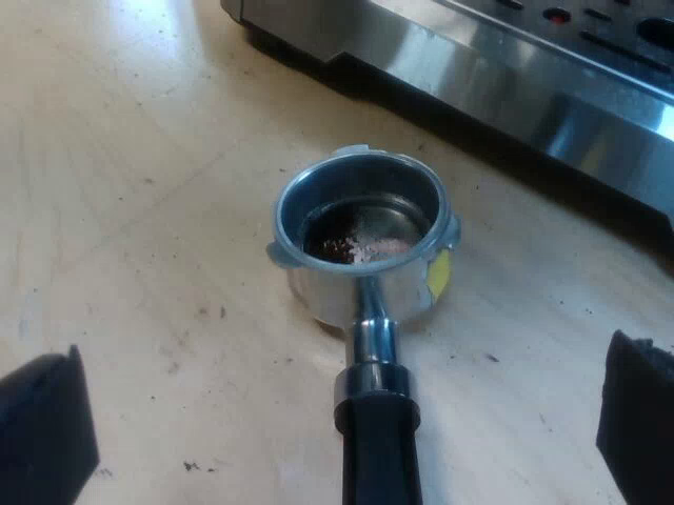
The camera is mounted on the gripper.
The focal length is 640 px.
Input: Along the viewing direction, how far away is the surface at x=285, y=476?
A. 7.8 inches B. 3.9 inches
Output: A
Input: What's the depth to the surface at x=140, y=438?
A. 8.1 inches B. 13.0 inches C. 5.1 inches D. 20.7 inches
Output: A
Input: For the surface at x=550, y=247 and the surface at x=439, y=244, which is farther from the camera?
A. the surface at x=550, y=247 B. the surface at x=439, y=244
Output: A
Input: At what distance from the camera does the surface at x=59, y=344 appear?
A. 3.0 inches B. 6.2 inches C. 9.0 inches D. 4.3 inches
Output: C
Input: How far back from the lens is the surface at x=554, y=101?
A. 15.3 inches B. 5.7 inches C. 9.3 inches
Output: C
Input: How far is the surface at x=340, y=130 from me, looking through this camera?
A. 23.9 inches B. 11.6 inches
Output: B
